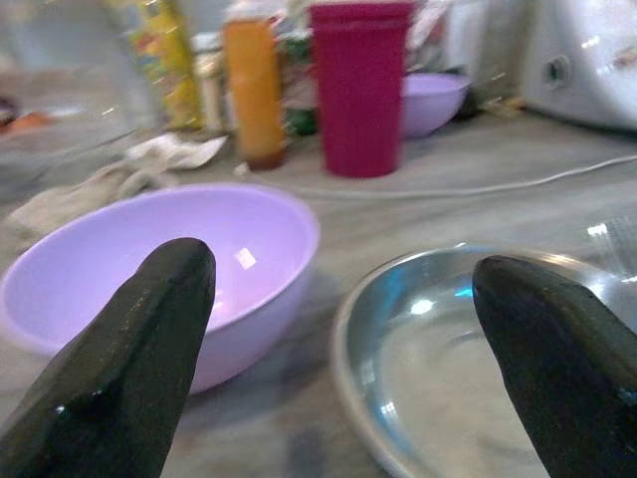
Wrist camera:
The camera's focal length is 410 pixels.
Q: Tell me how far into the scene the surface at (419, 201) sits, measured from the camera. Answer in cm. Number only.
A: 36.2
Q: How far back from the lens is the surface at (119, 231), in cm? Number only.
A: 23.3
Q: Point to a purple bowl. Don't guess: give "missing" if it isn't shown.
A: (229, 224)
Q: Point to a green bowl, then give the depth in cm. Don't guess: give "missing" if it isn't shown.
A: missing
